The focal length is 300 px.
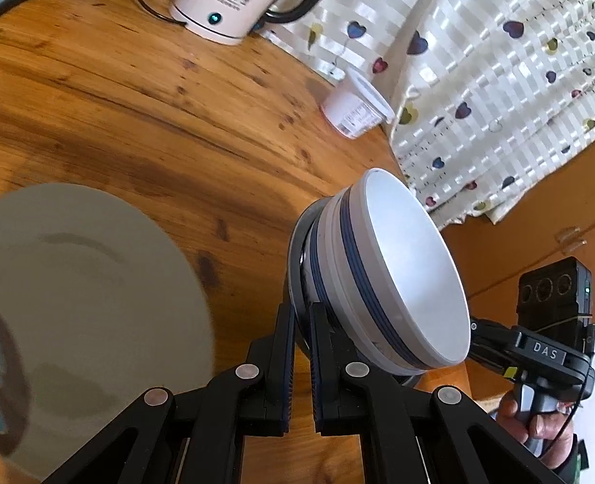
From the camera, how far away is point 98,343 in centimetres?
11.5

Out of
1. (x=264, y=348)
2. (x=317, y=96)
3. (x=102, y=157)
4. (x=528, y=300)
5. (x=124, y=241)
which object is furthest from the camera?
(x=317, y=96)

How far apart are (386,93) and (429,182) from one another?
1.549ft

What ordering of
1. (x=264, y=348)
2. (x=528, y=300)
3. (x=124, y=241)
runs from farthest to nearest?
(x=528, y=300) > (x=124, y=241) > (x=264, y=348)

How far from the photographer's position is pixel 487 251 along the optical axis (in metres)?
0.970

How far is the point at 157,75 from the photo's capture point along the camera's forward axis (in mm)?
252

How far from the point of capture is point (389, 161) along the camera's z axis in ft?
2.012

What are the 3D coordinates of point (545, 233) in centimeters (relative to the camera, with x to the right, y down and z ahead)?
(89.9, -2.6, 79.4)

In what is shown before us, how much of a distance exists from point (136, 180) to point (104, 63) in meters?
0.153

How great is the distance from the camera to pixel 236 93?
0.334 meters

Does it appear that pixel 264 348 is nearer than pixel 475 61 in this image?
Yes

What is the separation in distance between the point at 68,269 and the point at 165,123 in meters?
0.167

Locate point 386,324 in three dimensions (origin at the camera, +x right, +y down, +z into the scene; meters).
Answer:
(0.035, 0.033, 0.110)

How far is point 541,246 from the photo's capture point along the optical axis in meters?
0.795

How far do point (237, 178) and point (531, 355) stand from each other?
0.280 m

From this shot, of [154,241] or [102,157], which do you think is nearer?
[154,241]

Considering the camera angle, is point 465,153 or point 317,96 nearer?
point 317,96

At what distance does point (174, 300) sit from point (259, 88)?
0.341 meters

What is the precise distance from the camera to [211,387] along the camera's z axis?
7.2 cm

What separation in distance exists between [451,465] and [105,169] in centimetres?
23.9

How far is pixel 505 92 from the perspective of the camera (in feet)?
2.245

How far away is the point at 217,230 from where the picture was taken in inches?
8.77

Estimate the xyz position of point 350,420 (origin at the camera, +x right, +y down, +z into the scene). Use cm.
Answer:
(1.4, 4.8, 6.9)
